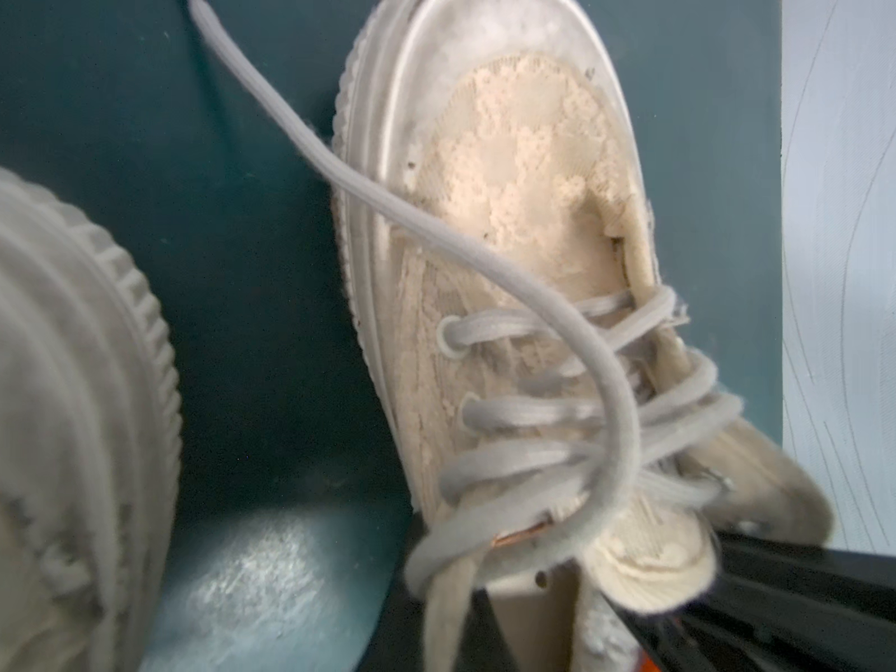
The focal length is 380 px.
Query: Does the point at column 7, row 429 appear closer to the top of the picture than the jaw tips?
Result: yes
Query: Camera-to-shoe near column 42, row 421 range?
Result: around 2.2 inches
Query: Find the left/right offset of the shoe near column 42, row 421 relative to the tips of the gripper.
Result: 2.3 inches left
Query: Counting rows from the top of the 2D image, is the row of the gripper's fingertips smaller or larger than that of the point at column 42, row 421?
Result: larger
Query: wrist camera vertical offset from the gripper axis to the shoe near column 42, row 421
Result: 2.0 inches up
